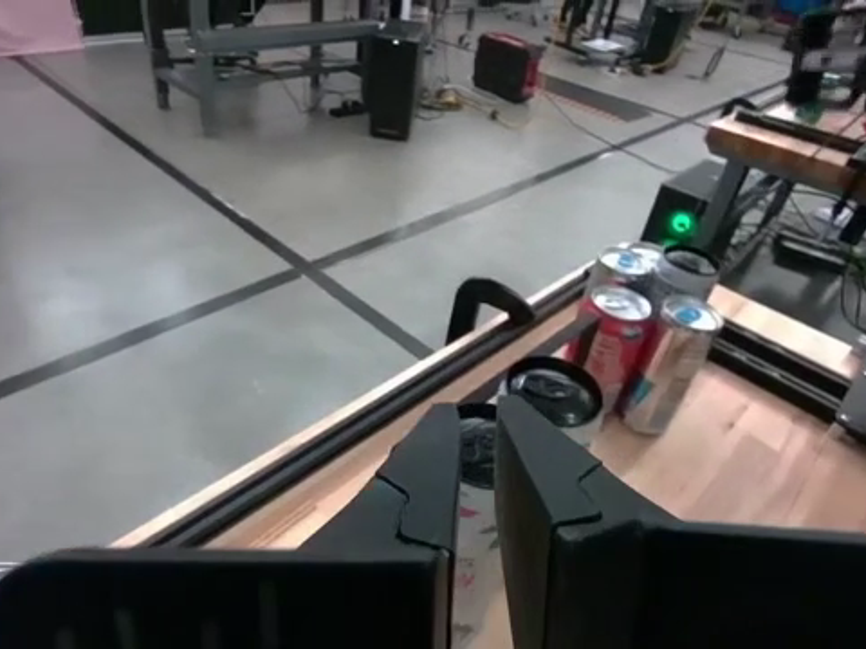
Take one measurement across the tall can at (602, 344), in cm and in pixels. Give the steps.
Physical span ≈ 5.6 cm
Edges: (581, 337), (639, 357)
Apparent span = √((639 - 581)² + (357 - 337)²) = 61 px
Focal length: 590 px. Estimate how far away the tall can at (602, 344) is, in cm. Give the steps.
Depth = focal length × physical span / apparent span = 590 × 5.6 / 61 = 54.2 cm
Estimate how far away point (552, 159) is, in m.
3.665
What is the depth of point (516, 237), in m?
2.777
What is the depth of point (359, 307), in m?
2.157
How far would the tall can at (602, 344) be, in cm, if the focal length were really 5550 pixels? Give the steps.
Depth = focal length × physical span / apparent span = 5550 × 5.6 / 61 = 509.5 cm
